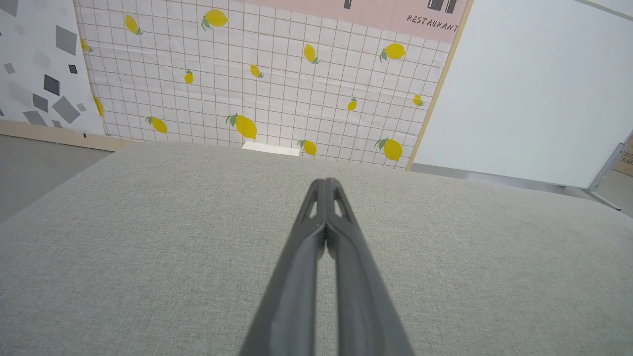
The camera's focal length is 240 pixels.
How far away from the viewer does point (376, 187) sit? About 39.1 cm.
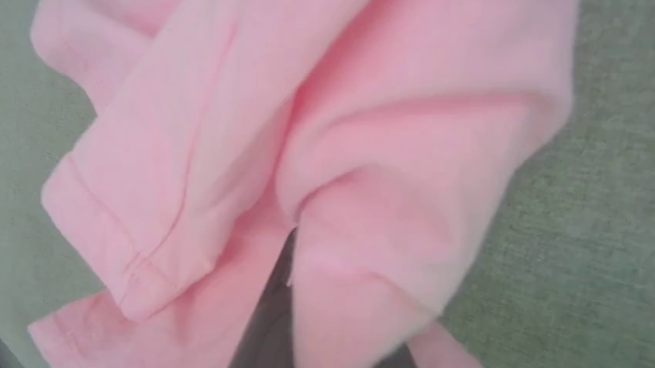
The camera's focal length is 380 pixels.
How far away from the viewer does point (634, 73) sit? About 9.9 cm.
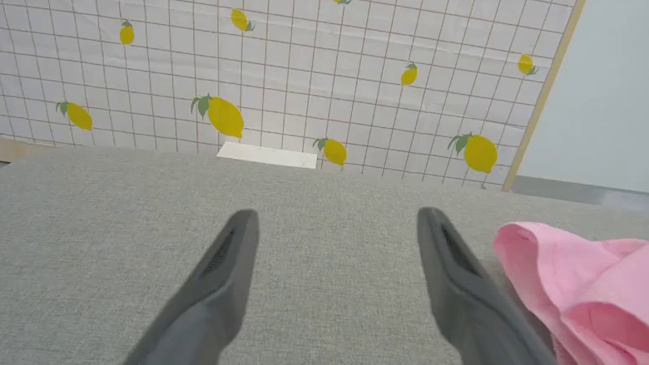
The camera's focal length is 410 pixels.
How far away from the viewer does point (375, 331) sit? About 24.4 cm.
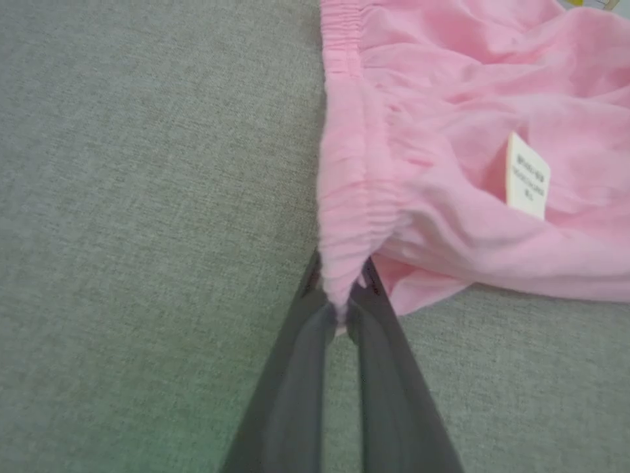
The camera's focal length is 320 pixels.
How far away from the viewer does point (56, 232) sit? About 11.1 cm.
